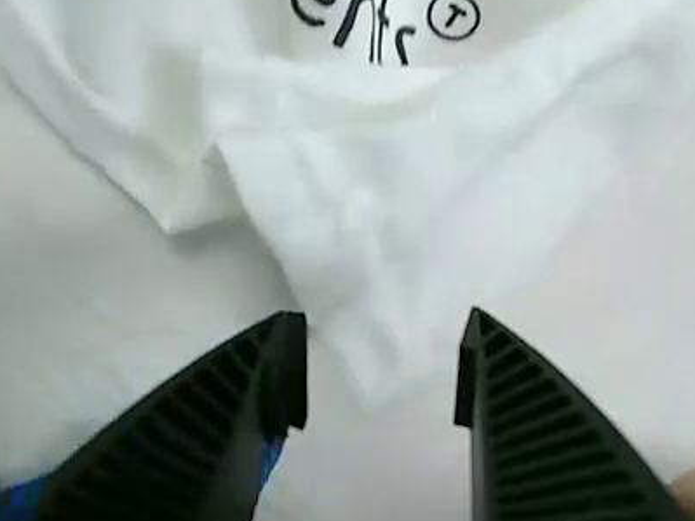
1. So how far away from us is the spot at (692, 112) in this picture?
It's about 18.3 cm away.
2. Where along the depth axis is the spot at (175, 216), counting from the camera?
About 18.9 cm from the camera.
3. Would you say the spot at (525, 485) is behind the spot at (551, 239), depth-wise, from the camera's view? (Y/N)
N
